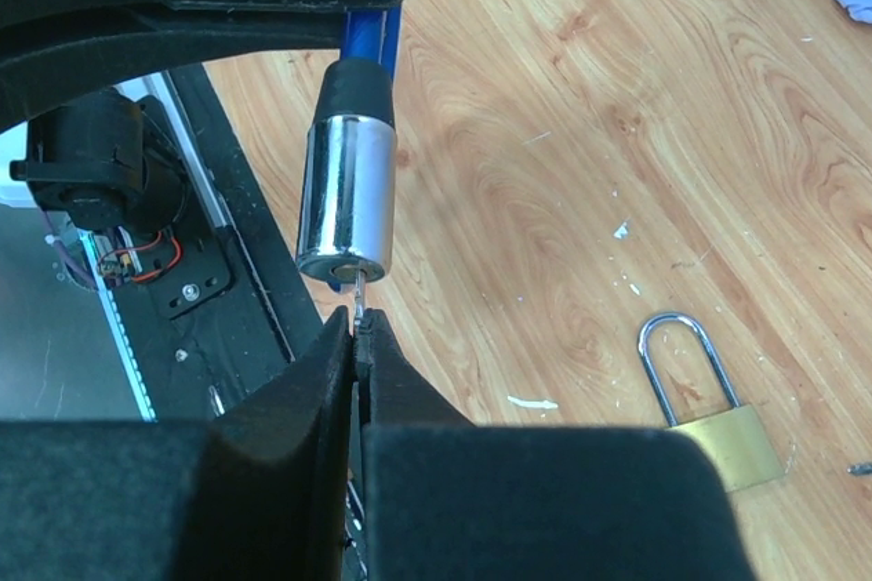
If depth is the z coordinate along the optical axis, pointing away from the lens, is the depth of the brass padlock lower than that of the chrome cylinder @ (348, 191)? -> No
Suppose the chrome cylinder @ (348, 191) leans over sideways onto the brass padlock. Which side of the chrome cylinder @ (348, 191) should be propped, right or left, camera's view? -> Right
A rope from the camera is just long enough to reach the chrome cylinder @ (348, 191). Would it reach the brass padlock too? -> No
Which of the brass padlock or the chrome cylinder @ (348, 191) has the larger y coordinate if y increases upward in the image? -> The chrome cylinder
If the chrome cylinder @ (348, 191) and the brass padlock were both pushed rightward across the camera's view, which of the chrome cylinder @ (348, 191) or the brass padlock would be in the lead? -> The brass padlock
